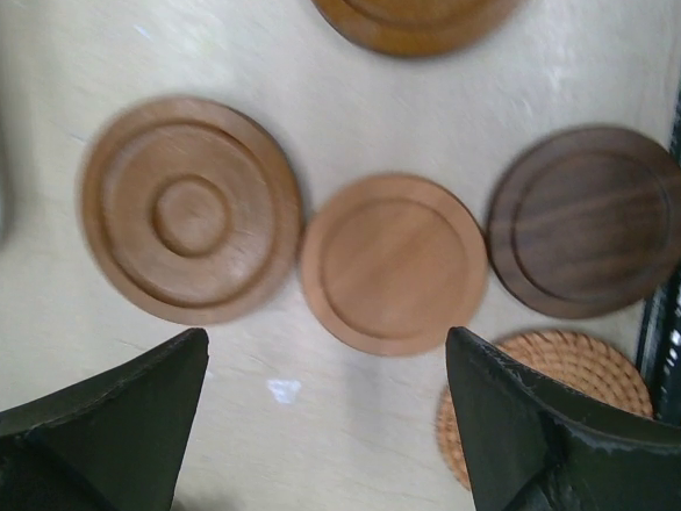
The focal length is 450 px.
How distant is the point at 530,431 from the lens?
8.0cm

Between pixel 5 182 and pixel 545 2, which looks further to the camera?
pixel 5 182

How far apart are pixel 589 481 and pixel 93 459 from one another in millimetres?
82

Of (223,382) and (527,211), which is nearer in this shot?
(527,211)

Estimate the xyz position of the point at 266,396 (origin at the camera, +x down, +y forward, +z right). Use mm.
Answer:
(77, 245, -40)

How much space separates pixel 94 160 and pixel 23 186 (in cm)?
5.0

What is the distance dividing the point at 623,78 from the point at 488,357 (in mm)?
155

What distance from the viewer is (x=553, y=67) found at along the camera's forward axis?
193mm

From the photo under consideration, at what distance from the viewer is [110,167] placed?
0.215 m

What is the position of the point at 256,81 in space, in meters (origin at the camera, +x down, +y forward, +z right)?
(-0.079, 0.208, -0.038)

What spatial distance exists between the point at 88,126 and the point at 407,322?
0.599 feet

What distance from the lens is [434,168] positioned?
0.208 meters

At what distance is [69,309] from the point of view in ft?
0.806

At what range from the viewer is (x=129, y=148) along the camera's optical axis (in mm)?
212

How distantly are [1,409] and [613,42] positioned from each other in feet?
1.217

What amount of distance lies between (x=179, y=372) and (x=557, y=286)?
0.563 ft

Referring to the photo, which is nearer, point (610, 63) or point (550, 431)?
point (550, 431)

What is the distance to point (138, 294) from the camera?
22.7cm

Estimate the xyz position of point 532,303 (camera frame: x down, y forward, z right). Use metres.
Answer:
(0.023, 0.215, 0.093)

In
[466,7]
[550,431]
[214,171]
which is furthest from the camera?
[214,171]

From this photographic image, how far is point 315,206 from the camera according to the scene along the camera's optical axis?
8.60 inches

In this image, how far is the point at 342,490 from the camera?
255mm

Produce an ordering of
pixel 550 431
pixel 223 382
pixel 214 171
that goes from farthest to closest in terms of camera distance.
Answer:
pixel 223 382 > pixel 214 171 > pixel 550 431
